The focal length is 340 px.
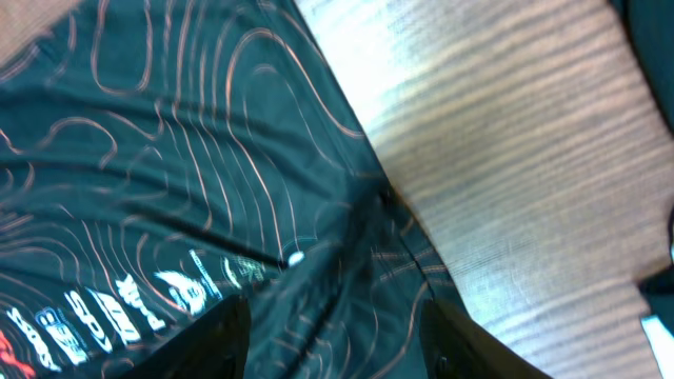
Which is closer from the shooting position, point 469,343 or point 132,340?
point 469,343

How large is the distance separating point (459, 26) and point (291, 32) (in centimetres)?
9.2

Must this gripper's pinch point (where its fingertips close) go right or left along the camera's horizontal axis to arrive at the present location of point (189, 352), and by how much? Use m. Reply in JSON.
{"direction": "left", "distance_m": 0.026}

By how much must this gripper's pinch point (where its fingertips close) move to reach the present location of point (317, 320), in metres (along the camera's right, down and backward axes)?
(-0.011, 0.056, -0.140)

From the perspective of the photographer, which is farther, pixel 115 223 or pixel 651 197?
pixel 115 223

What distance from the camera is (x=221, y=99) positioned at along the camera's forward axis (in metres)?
0.207

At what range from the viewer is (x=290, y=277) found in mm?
230

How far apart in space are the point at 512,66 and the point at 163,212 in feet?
0.763

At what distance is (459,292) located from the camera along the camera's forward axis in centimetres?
21.7

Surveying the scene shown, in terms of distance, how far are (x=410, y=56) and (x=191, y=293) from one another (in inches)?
8.51

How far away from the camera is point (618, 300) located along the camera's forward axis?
0.666ft

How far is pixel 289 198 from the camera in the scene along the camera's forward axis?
21.7cm

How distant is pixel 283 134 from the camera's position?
8.15 inches

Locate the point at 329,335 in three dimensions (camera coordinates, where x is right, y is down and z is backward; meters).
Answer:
(-0.003, 0.101, -0.234)

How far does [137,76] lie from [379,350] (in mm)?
235

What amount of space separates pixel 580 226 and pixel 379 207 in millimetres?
116

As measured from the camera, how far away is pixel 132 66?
0.210m

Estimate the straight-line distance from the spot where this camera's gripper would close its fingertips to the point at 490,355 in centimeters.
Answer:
4.4

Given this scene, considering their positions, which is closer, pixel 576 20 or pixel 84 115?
pixel 576 20

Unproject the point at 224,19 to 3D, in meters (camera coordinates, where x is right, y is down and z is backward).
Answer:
(-0.063, -0.097, -0.196)

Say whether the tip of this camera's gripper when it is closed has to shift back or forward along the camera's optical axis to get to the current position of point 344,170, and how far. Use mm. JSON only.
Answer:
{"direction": "forward", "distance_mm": 112}

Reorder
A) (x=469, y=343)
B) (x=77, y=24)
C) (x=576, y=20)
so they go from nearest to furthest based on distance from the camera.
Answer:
1. (x=469, y=343)
2. (x=576, y=20)
3. (x=77, y=24)

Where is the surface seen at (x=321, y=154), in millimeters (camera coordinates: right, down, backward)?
(-7, -20, -207)

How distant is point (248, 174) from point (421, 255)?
0.120 metres

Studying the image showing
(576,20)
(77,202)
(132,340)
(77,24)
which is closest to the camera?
(576,20)

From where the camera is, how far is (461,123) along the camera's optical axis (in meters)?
0.192

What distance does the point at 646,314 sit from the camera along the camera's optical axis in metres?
0.203
